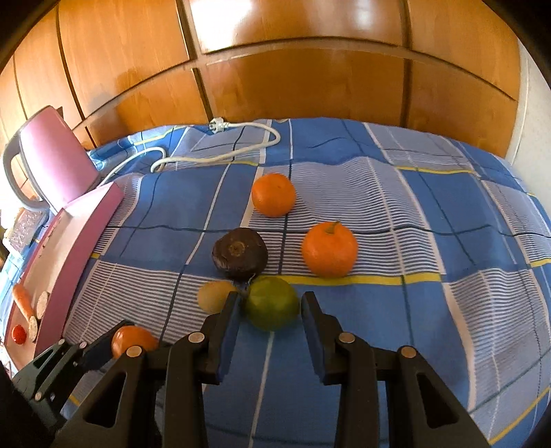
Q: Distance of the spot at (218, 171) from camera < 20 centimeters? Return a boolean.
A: False
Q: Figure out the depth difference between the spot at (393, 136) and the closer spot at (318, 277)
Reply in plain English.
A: 12.4 centimeters behind.
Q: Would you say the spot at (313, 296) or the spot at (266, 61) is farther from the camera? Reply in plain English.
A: The more distant is the spot at (266, 61).
